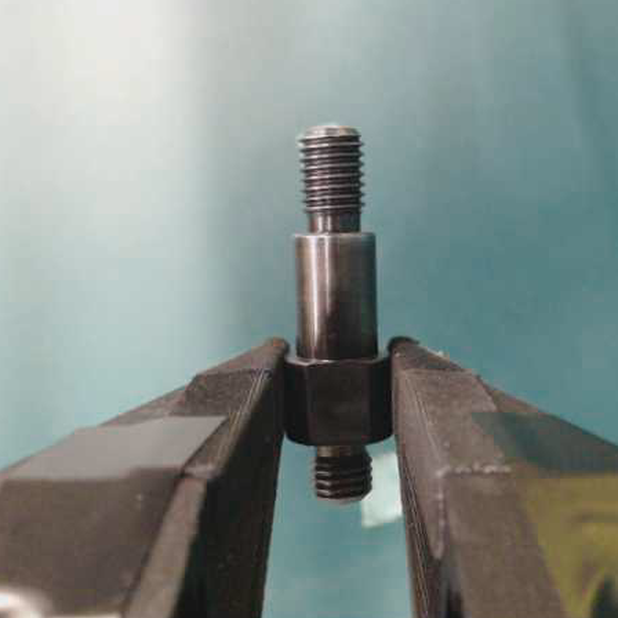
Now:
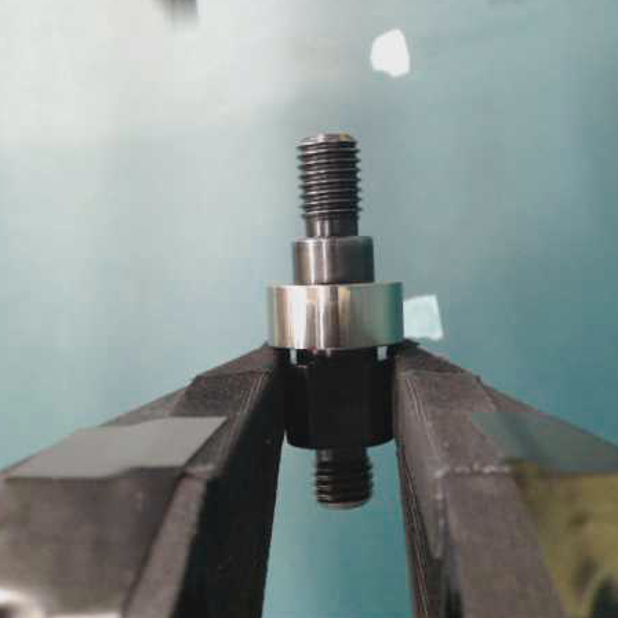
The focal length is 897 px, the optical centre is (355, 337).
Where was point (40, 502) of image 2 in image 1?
on the gripper
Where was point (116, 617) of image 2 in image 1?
on the gripper
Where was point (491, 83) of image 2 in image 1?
out of view
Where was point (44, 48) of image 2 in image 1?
out of view
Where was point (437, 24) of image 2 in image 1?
out of view
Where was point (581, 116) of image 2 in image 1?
out of view
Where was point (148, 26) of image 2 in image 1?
out of view
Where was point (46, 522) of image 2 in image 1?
on the gripper
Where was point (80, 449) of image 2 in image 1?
on the gripper
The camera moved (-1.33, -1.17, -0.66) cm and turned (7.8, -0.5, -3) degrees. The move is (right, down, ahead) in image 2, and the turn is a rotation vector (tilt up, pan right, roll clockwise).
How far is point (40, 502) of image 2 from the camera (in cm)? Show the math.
Match in image 1: it moves with the camera, so can't triangulate
Depth by eye ≈ 7.3 cm
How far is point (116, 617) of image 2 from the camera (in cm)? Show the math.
Match in image 1: it moves with the camera, so can't triangulate
Depth by eye ≈ 6.0 cm
